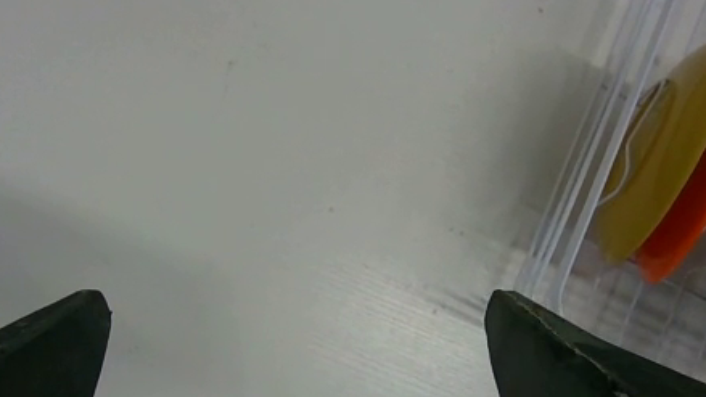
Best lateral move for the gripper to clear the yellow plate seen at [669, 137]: left.
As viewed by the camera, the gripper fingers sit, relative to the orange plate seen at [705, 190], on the left.
